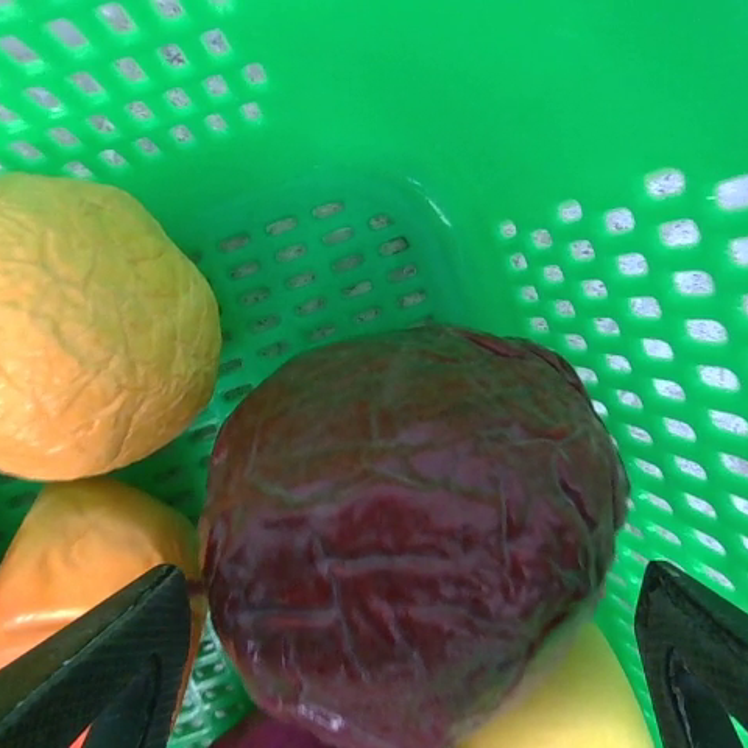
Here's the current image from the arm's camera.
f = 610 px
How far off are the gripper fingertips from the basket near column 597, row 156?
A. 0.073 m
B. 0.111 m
A

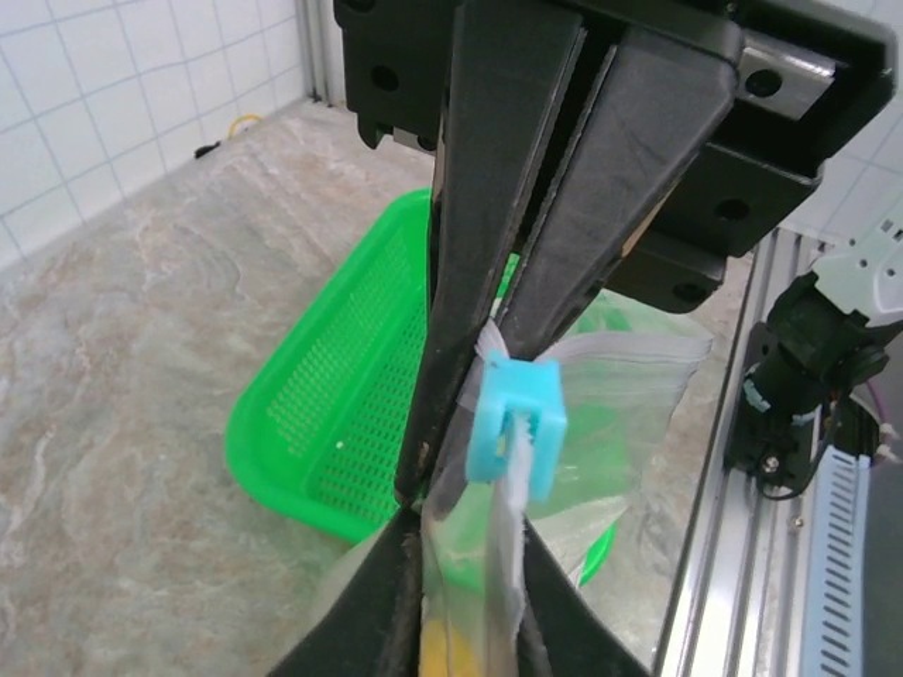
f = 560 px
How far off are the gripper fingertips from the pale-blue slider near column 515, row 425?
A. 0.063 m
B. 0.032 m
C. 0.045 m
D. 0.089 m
B

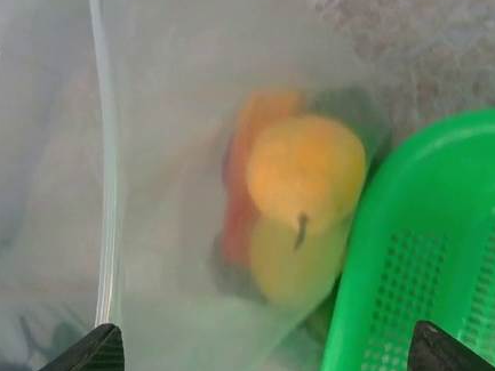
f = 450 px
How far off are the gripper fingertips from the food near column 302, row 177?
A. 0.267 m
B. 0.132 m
B

